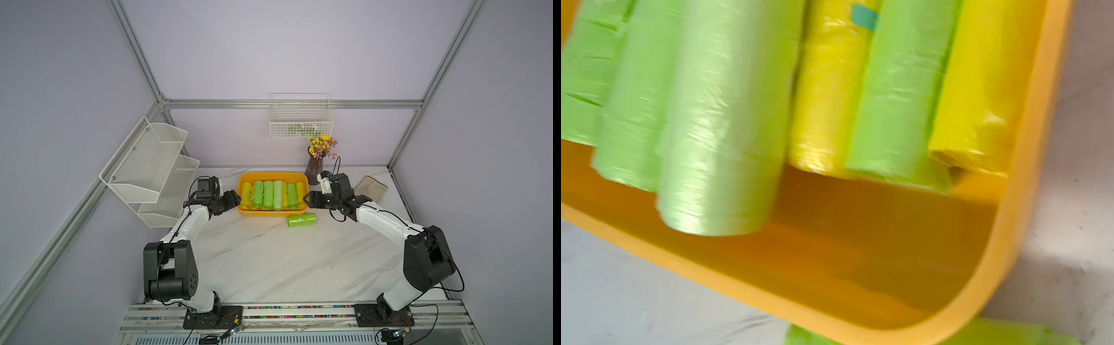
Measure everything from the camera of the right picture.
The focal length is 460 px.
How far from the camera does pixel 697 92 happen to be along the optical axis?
0.721ft

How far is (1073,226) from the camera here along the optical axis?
197mm

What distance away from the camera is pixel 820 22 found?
23.8 centimetres

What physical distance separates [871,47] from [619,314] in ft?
0.887

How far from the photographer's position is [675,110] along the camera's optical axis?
226 millimetres

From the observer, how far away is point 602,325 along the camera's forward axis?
39.1 cm

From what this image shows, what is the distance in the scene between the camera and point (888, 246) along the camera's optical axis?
0.254 meters

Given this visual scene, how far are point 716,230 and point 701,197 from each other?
0.052 ft

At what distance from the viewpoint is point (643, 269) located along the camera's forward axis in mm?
378

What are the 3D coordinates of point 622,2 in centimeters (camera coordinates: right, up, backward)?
(-10.7, 8.5, -27.7)

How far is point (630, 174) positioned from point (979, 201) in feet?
0.547

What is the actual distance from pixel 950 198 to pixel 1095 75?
0.093m

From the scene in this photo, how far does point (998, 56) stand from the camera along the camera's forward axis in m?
0.176

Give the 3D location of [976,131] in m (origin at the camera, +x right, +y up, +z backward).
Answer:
(0.056, 0.016, -0.175)

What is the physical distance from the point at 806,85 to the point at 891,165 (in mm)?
65

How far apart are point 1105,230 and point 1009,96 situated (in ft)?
0.250

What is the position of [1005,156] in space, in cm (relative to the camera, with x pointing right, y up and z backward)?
(6.7, 0.6, -17.3)

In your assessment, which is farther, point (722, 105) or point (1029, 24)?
point (722, 105)

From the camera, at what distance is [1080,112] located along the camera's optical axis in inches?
8.01
